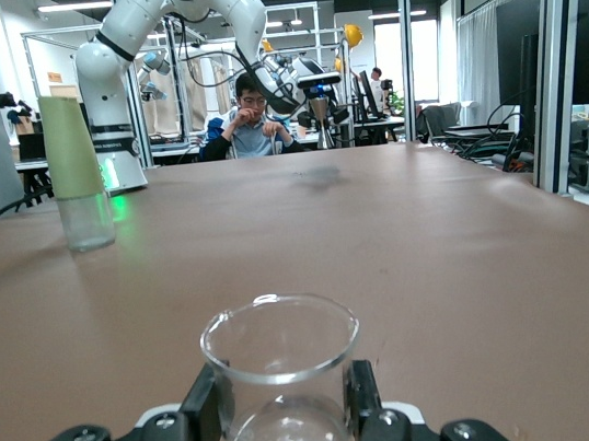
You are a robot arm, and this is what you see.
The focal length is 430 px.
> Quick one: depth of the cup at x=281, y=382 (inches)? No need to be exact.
Around 5 in.
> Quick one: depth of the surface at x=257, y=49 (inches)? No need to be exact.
Around 41 in.
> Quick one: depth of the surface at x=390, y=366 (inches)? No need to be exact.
Around 12 in.
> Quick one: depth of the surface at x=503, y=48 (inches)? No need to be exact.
Around 53 in.
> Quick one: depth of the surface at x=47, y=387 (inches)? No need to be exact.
Around 13 in.
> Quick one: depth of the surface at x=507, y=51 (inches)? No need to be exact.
Around 52 in.
